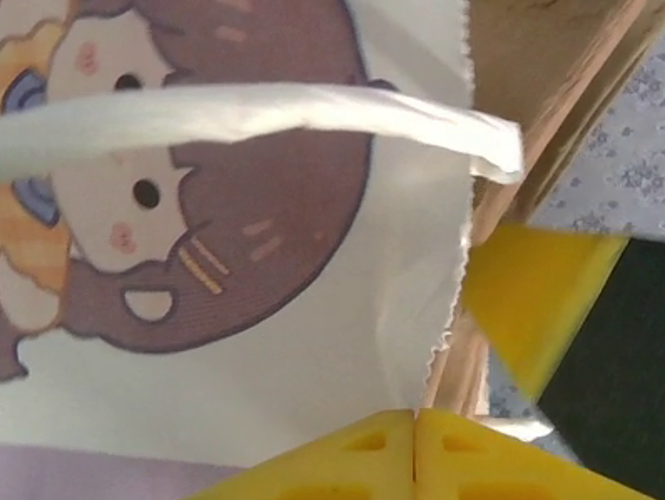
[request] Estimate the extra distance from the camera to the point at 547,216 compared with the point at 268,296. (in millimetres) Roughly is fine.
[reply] 686mm
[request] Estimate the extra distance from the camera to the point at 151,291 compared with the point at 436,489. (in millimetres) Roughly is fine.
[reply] 70mm
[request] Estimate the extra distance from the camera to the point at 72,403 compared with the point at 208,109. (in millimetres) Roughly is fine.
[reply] 42mm
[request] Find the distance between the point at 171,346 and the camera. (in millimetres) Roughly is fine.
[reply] 140mm
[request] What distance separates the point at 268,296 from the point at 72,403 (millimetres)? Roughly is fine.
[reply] 52mm
